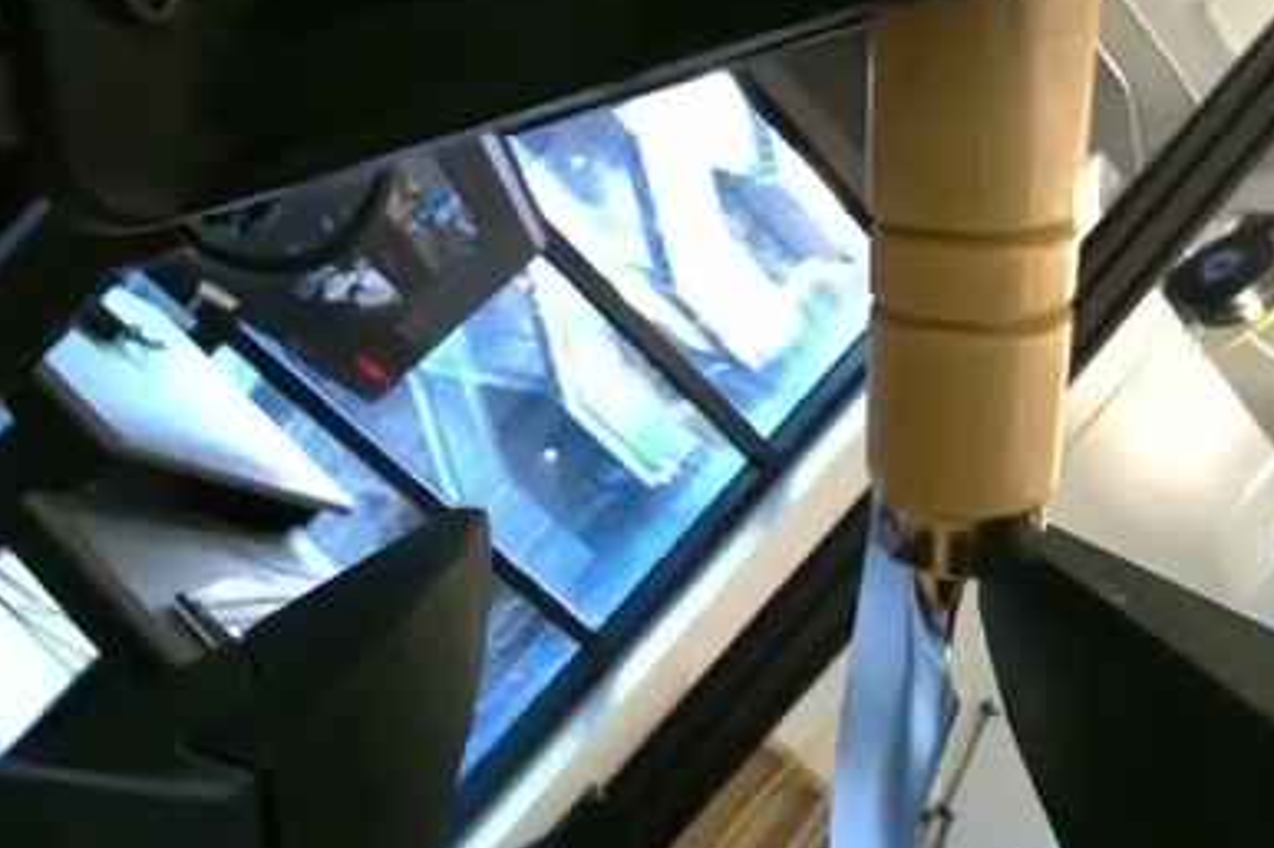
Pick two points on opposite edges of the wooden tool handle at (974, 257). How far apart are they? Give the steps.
Real size ≈ 1.5 cm
Endpoints: (873, 254), (1074, 260)
Size in the image = sqrt((1074 - 873)^2 + (260 - 254)^2) = 201 px
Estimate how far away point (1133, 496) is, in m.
2.863
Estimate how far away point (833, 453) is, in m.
3.493
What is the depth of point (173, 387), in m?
1.290
